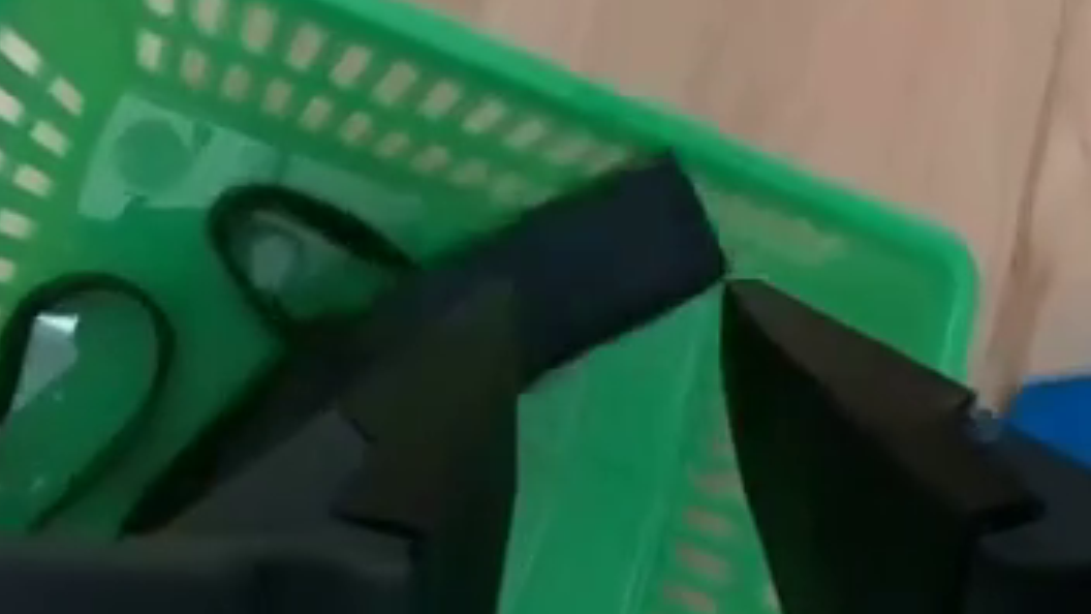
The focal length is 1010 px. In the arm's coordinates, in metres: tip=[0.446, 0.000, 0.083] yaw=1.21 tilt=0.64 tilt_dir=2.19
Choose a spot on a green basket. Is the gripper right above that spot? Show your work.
Green basket: at (159, 63)
Where the gripper would land: (415, 343)
Offset right in the image: about -0.048 m
Offset up in the image: about 0.044 m
Image right, in the arm's axes = (cos(yaw), sin(yaw)) = (cos(1.21), sin(1.21)) = (0.353, 0.936)
Image up, in the arm's axes = (-sin(yaw), cos(yaw)) = (-0.936, 0.353)
Move = offset right * image right + offset up * image up = -0.048 * (0.353, 0.936) + 0.044 * (-0.936, 0.353) = (-0.058, -0.029) m
Goal = tip + move = (0.446, 0.000) + (-0.058, -0.029) = (0.388, -0.029) m
Distance to move = sqrt((-0.058)^2 + (-0.029)^2) = 0.065 m
Lined up (within 0.02 m)? 0.065 >= 0.02, so no
